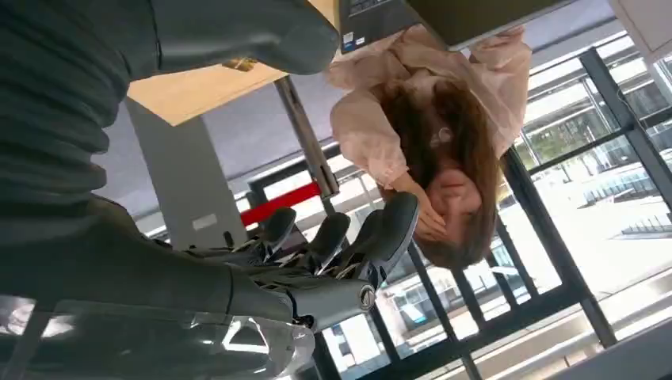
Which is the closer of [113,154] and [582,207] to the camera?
[113,154]

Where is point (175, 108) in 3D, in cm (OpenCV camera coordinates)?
(-28.1, -14.8, 59.2)

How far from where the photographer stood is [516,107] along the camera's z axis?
764 millimetres

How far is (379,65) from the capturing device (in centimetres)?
85.9

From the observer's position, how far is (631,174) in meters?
3.58

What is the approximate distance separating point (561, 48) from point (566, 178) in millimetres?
1316

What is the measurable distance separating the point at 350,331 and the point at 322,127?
2.02 m

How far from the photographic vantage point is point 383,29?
60.6 cm

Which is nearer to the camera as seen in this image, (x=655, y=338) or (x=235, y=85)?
(x=235, y=85)

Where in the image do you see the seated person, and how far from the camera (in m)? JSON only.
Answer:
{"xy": [429, 135], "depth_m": 0.791}

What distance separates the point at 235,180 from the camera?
3.54m

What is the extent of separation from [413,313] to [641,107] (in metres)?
3.19

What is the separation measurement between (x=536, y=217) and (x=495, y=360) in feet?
5.07

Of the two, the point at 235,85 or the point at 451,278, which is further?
the point at 451,278

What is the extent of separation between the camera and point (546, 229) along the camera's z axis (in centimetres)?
349.8

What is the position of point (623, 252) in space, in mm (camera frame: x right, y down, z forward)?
(2974, 625, 3521)

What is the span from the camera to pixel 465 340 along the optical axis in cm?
328.5

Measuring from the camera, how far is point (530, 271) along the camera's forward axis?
3.48 m
